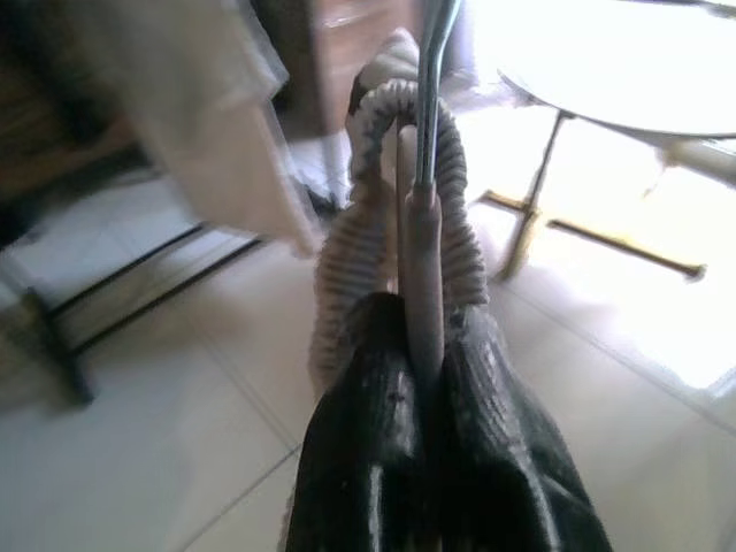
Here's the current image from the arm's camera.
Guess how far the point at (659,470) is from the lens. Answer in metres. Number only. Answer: 0.823
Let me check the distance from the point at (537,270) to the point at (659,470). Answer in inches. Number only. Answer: 18.8
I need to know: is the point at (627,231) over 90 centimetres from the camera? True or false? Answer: true
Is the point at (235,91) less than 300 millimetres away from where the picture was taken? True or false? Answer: false
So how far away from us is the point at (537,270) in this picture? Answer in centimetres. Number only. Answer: 112.3
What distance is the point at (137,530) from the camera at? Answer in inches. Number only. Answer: 32.1
